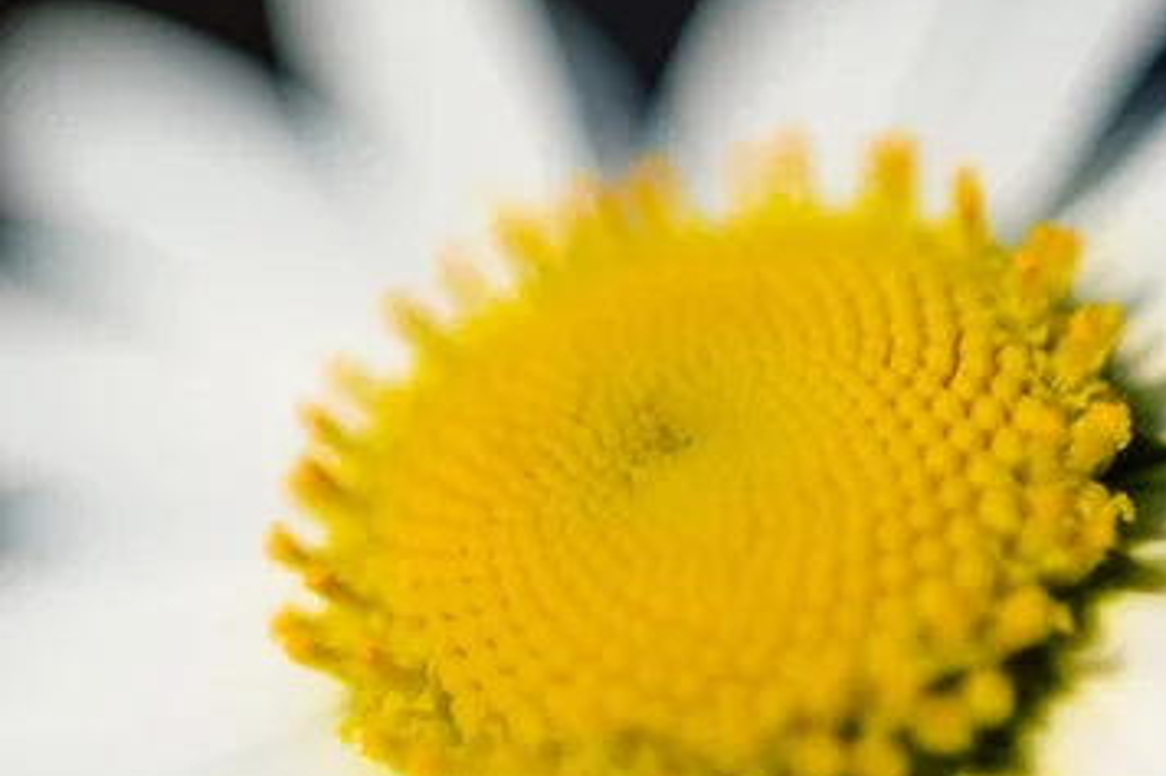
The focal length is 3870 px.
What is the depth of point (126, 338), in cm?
8.2
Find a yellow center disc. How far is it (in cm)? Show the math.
Position in the image: (712, 512)
Endpoints: (306, 663), (1105, 361)
Span in the image = √((1105 - 306)² + (663 - 361)²) = 854 px
Real span ≈ 1.5 cm
Distance from the camera = focal length × real span / span in the image = 3870 × 1.5 / 854 = 6.8 cm
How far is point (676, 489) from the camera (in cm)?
6.8
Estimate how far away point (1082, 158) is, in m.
0.08
